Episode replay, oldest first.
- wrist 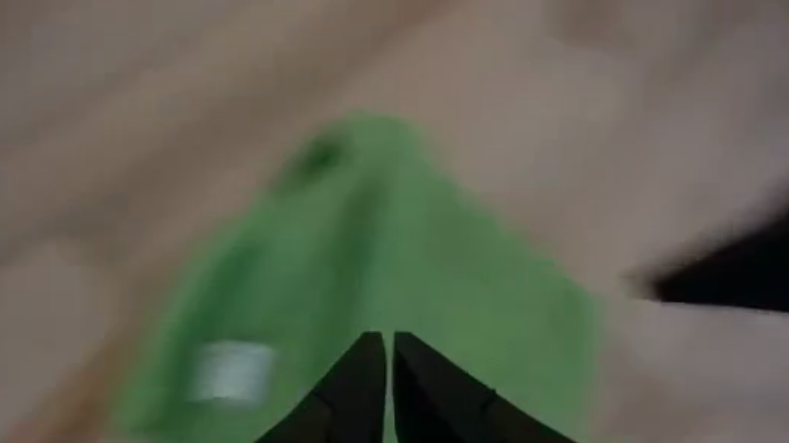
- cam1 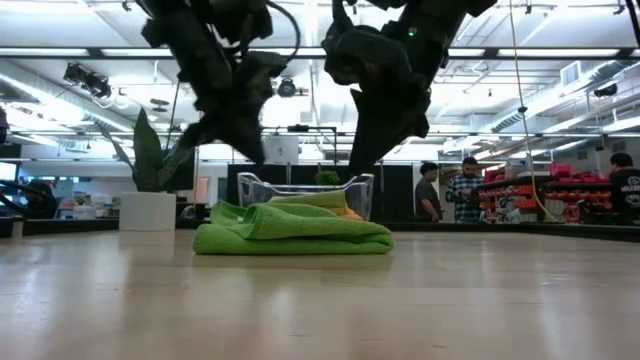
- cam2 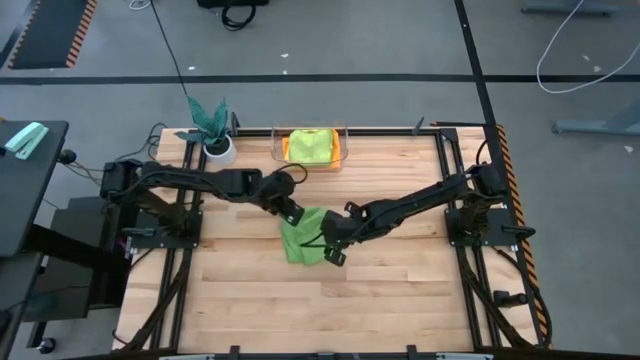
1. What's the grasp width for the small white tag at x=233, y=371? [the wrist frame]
3.0 centimeters
